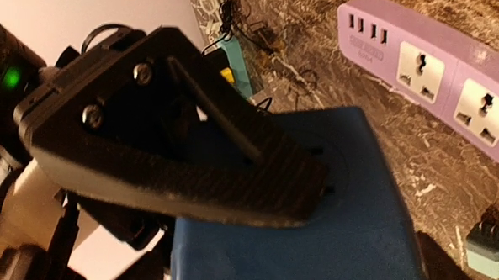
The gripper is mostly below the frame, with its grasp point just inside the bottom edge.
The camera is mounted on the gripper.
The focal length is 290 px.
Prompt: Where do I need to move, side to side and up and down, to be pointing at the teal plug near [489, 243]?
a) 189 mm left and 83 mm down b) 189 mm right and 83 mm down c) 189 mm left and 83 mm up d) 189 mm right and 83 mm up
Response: b

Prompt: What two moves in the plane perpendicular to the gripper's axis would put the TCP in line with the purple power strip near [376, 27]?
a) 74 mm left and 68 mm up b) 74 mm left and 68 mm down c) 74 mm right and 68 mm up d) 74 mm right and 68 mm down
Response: c

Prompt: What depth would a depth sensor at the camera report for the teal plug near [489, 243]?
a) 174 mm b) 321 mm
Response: a

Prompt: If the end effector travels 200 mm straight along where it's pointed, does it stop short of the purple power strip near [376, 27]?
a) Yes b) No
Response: b

